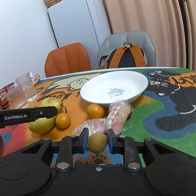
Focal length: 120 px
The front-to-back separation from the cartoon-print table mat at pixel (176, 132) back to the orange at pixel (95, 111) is 3.0 inches.
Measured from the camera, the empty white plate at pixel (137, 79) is 14.9 inches away.
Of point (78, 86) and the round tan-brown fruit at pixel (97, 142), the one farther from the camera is point (78, 86).
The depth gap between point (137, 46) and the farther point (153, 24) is 15.9 inches.
